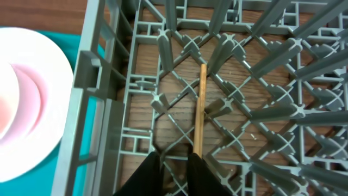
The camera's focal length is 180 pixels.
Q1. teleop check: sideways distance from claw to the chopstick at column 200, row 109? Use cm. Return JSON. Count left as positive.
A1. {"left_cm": -3}

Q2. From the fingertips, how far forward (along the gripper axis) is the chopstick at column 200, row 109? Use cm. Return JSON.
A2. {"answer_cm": 9}

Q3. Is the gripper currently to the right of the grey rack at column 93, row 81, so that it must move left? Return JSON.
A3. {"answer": true}

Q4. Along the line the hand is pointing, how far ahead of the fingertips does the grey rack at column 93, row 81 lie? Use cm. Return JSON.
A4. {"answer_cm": 7}

